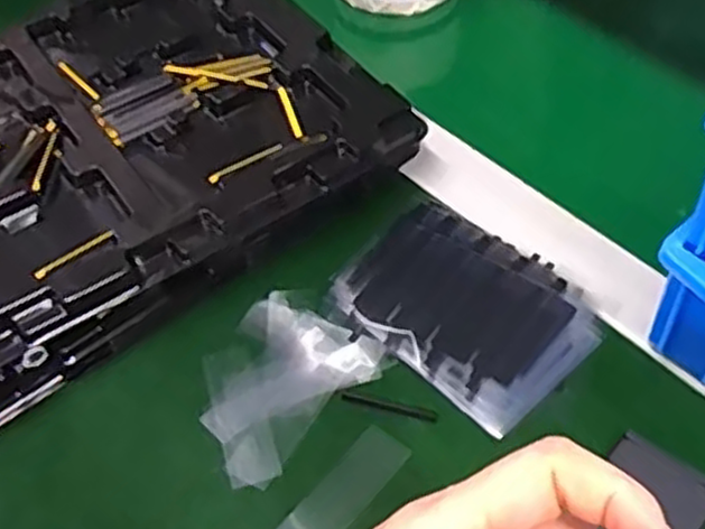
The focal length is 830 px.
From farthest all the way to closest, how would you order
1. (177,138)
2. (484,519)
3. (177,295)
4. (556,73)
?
(556,73) → (177,138) → (177,295) → (484,519)

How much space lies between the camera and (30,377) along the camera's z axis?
353 mm

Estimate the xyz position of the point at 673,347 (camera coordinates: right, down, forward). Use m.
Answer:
(0.135, 0.035, 0.344)

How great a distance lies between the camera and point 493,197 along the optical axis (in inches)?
16.83

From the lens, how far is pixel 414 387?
0.357 metres

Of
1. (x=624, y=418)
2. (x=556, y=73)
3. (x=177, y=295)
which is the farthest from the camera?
(x=556, y=73)

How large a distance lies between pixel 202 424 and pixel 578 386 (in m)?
0.161

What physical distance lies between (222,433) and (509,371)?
0.408 feet

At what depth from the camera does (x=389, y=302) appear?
0.378 metres

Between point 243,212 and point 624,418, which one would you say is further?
point 243,212

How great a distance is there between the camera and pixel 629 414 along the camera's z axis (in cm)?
34.5

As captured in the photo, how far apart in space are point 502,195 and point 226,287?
0.146m

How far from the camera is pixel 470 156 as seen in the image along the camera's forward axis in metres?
0.438

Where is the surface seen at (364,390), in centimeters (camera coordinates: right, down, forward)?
(0.6, 5.5, 35.8)

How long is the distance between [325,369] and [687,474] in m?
0.155

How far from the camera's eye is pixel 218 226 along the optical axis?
0.384m

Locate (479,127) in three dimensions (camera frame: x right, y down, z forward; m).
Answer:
(0.097, -0.102, 0.642)

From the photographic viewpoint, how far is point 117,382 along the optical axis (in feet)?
1.200

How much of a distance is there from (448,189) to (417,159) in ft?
0.076

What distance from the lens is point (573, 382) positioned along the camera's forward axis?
0.354m

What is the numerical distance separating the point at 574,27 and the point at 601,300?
316 millimetres

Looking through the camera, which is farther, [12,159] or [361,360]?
[12,159]

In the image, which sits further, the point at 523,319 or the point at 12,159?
the point at 12,159
